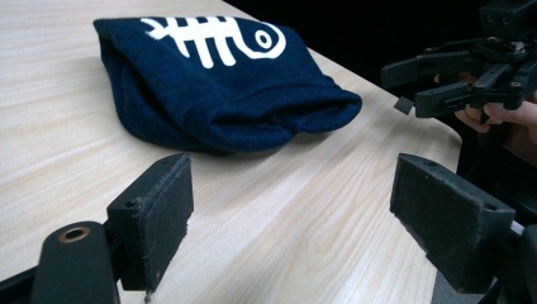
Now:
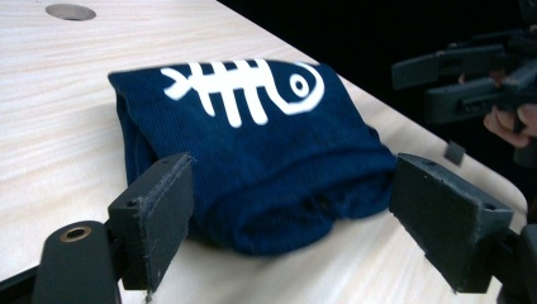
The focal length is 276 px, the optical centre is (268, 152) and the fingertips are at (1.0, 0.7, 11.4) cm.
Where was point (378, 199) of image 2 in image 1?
[329, 119]
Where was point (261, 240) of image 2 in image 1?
[230, 131]
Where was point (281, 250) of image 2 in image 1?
[248, 144]
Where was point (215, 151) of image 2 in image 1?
[191, 75]
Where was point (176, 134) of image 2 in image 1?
[157, 59]
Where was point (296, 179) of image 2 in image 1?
[260, 99]
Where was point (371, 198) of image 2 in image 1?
[324, 119]
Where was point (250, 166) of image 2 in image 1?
[221, 91]
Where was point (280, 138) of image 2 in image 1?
[246, 75]
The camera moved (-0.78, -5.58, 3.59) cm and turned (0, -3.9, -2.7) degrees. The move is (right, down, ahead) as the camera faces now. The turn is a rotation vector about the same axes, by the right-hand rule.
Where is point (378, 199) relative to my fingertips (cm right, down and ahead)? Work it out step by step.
Same point in image 1: (329, 119)
Lens distortion: small
Corrected for the turn = (329, 119) rotated by (0, 3.9, 2.7) degrees = (351, 122)
Parallax in y = 122 - 199 = -77 px
Pixels from centre = 122 - 152 = -30 px
Depth = (focal length * move down - pixels from centre * move ahead) / parallax = (276 * (-5.58) - (-30) * 3.59) / (-77) = (-1540.08 - (-107.7)) / (-77) = -1432.38 / (-77) = 18.6 cm
Right of the camera = (x - centre x) * depth / focal length = (378 - 268) * 18.6 / 276 = 7.4 cm
Down from the camera = (y - centre y) * depth / focal length = (199 - 152) * 18.6 / 276 = 3.2 cm
From the fingertips = (right, down, depth) - fingertips = (7.4, 3.2, 18.6) - (1.0, 0.7, 11.4) = (6.4, 2.5, 7.2) cm
Between the fingers? no
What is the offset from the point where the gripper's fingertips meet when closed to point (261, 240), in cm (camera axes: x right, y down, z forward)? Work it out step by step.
Same point in image 1: (230, 131)
Lens distortion: small
Corrected for the turn = (230, 131) rotated by (0, 3.9, 2.7) degrees = (250, 130)
Parallax in y = 130 - 240 = -110 px
Pixels from centre = 130 - 152 = -22 px
Depth = (focal length * move down - pixels from centre * move ahead) / parallax = (276 * (-5.58) - (-22) * 3.59) / (-110) = (-1540.08 - (-78.98)) / (-110) = -1461.1 / (-110) = 13.3 cm
Right of the camera = (x - centre x) * depth / focal length = (261 - 268) * 13.3 / 276 = -0.3 cm
Down from the camera = (y - centre y) * depth / focal length = (240 - 152) * 13.3 / 276 = 4.2 cm
From the fingertips = (right, down, depth) - fingertips = (-0.3, 4.2, 13.3) - (1.0, 0.7, 11.4) = (-1.3, 3.5, 1.9) cm
Between the fingers? no
